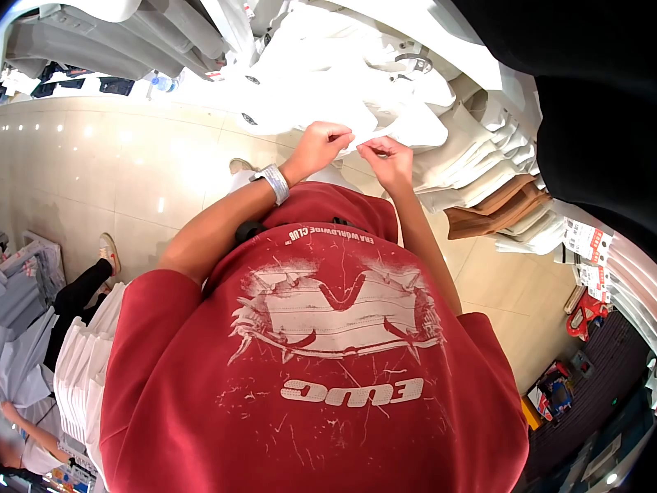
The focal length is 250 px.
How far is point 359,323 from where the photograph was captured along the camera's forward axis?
21.5 centimetres

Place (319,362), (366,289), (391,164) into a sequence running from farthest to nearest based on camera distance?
1. (391,164)
2. (366,289)
3. (319,362)

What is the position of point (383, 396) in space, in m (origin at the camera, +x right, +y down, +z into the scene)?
(0.046, 0.119, 0.172)

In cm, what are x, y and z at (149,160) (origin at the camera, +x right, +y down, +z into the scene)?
(-100.6, -49.8, 110.4)

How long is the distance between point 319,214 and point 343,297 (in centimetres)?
13.7

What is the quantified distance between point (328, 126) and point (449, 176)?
31.3cm

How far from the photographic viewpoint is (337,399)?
169 mm

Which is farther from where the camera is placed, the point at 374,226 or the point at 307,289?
the point at 374,226

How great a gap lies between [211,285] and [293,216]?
144mm

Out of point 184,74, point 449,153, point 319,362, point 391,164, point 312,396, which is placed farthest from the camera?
point 184,74

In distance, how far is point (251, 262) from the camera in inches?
11.55

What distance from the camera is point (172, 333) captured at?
18.9 cm

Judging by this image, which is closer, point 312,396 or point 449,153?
point 312,396

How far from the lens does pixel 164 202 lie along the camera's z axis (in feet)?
3.894

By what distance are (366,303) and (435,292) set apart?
4.14 inches

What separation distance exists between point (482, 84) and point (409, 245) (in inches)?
11.15

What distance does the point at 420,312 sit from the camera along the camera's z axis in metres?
0.234

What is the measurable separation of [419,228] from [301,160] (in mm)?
216

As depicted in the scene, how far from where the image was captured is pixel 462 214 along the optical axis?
73.0cm

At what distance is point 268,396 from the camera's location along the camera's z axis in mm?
152

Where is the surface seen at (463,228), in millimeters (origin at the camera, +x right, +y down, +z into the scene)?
(447, -62, 746)

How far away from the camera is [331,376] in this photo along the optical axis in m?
0.188

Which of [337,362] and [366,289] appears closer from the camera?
[337,362]
